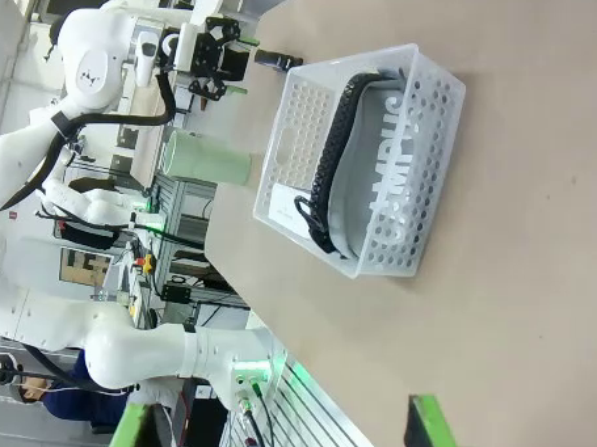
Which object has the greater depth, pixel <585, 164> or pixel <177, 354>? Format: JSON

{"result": "pixel <177, 354>"}

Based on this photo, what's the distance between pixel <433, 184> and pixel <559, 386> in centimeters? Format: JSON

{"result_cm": 21.8}

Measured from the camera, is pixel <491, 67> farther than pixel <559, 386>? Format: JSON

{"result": true}

